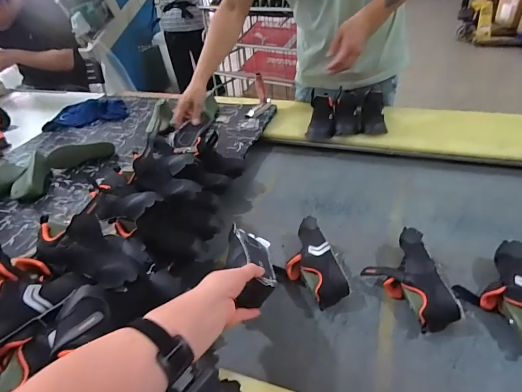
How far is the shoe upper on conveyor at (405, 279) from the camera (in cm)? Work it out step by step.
Opposite edges: (375, 266), (441, 330)
Physical size ≈ 17.4 cm
Size in pixels = √((441 - 375)² + (330 - 266)²) = 92 px
Focal length ≈ 350 px
Distance = focal length × physical size / size in pixels = 350 × 17.4 / 92 = 66.2 cm
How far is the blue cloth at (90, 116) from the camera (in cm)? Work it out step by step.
Opposite edges: (41, 128), (128, 112)
Physical size ≈ 32.8 cm
Size in pixels = √((128 - 41)² + (128 - 112)²) = 88 px
Distance = focal length × physical size / size in pixels = 350 × 32.8 / 88 = 130.5 cm
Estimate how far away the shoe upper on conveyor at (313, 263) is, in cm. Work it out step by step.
Opposite edges: (303, 218), (343, 298)
Physical size ≈ 18.3 cm
Size in pixels = √((343 - 303)² + (298 - 218)²) = 89 px
Distance = focal length × physical size / size in pixels = 350 × 18.3 / 89 = 72.0 cm
